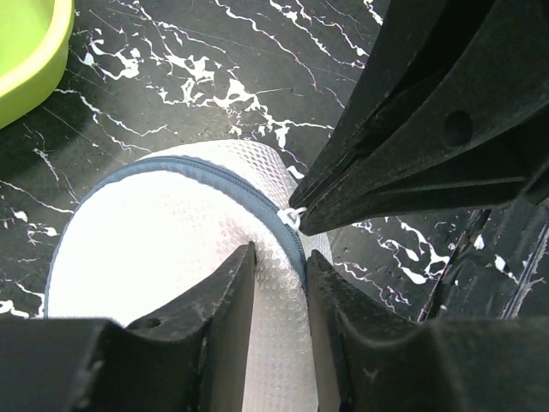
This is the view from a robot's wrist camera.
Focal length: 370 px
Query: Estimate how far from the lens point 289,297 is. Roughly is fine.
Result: 14 centimetres
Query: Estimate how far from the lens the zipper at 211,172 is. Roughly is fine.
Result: 15 centimetres
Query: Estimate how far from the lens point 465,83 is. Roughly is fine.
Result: 8 centimetres
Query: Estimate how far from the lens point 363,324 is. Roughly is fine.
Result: 7 centimetres
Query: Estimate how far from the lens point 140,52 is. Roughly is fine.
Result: 29 centimetres
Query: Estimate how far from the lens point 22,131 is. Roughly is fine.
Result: 26 centimetres
